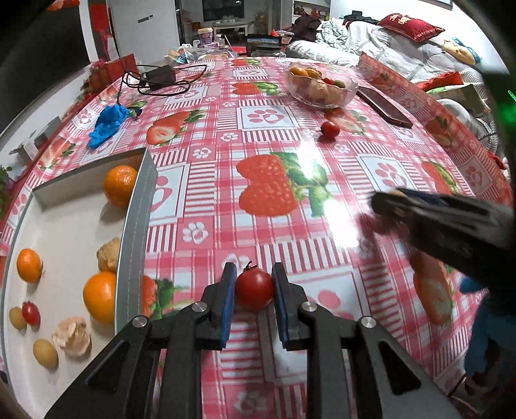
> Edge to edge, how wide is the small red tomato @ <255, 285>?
Just about 0.023 metres.
